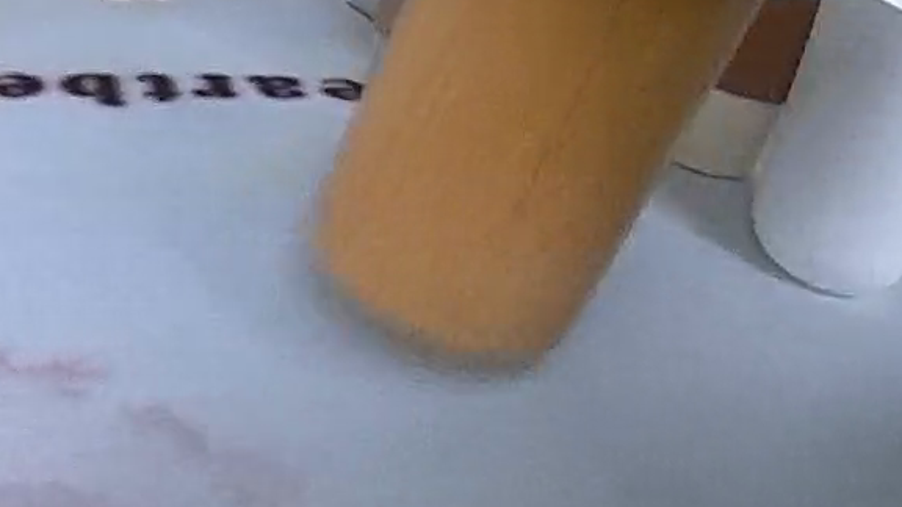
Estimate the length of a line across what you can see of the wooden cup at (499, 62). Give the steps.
True size ≈ 5.9 cm
Opposite edges: (405, 7), (664, 160)
Size in pixels = √((664 − 405)² + (160 − 7)²) = 301 px
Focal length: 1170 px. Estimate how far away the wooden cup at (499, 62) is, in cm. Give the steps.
Distance = focal length × true size ÷ size in pixels = 1170 × 5.9 ÷ 301 = 22.9 cm
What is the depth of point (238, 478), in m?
0.249
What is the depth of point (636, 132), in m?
0.218
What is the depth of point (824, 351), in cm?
34.7
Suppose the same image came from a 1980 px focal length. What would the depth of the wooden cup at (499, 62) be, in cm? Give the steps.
Distance = focal length × true size ÷ size in pixels = 1980 × 5.9 ÷ 301 = 38.8 cm
